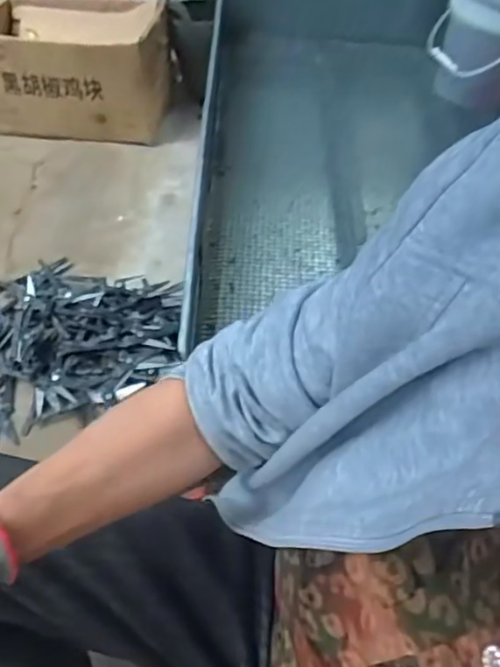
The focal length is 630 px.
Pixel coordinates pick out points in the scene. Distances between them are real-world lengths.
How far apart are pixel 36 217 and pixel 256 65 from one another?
0.649 m

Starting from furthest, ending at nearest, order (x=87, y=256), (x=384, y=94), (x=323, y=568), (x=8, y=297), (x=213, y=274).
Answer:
(x=384, y=94)
(x=87, y=256)
(x=8, y=297)
(x=213, y=274)
(x=323, y=568)

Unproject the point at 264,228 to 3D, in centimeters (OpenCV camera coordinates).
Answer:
(2.7, -19.6, 117.1)

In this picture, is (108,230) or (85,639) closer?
(85,639)

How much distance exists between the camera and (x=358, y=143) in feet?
4.705

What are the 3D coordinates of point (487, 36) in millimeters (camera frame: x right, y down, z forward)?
(481, -603, 1301)

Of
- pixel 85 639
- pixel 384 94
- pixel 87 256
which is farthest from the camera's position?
pixel 384 94

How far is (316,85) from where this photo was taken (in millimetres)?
1528

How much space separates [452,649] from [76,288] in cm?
107.3

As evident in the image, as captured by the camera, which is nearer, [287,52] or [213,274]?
[213,274]

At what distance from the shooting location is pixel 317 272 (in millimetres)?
1132

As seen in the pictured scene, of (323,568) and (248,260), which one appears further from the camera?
(248,260)

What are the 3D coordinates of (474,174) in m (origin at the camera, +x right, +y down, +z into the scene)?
(0.094, -0.066, 0.267)

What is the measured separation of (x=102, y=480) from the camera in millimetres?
378

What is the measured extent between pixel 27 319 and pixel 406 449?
0.992 metres

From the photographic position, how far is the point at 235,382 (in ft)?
1.256

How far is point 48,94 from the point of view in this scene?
1.529 metres

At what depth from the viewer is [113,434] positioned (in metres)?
0.394

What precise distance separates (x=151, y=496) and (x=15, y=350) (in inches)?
31.05

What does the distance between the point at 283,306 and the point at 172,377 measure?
105 mm

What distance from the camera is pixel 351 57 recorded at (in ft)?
5.053

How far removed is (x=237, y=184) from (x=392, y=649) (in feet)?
3.283

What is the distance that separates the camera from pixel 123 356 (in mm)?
1123
